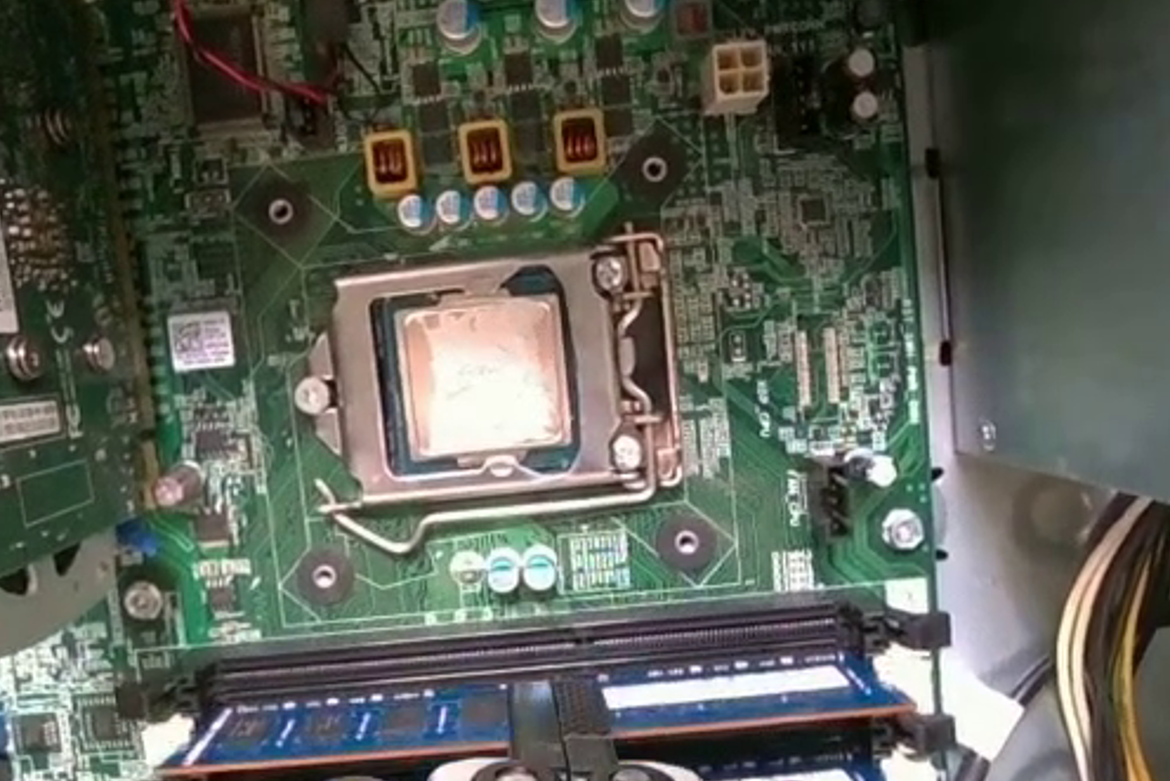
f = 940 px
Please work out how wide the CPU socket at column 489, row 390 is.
5.1 cm

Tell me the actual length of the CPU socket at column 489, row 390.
7.3 cm

